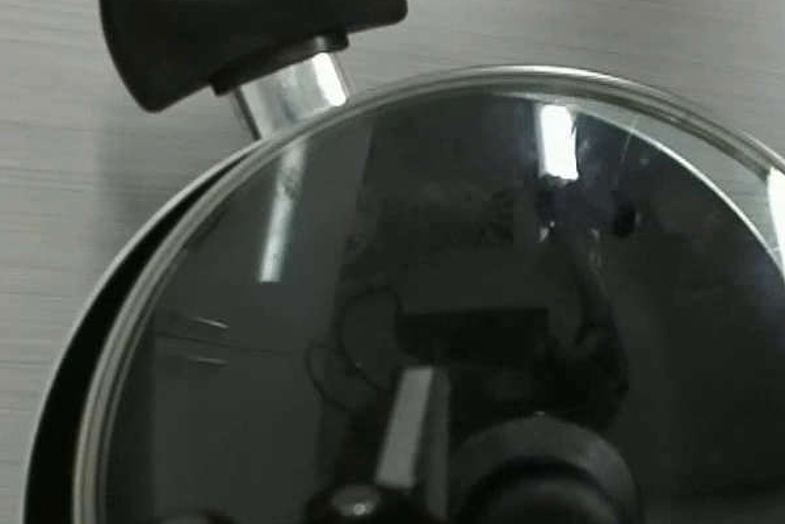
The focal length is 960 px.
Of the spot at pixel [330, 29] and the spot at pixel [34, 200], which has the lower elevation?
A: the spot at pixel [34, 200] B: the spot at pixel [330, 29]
A: the spot at pixel [34, 200]
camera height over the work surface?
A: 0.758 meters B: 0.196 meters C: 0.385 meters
C: 0.385 meters
